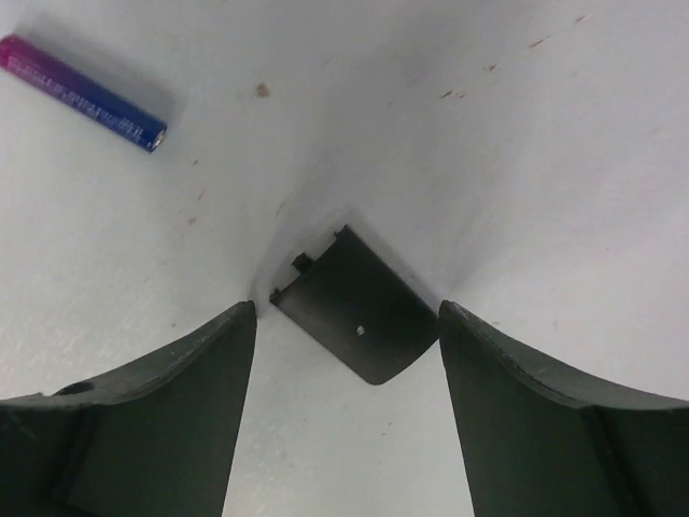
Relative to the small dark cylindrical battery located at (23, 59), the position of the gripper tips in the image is lower.
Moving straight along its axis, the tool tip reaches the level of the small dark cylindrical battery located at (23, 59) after 2.9 cm.
